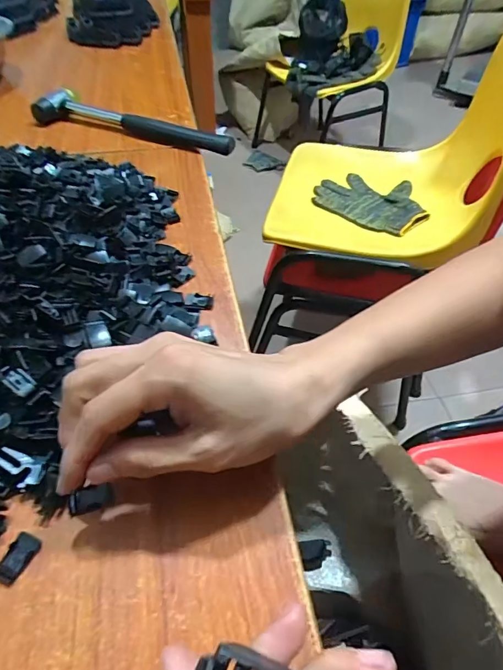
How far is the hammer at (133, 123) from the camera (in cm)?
47.2
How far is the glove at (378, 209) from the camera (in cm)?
76.6
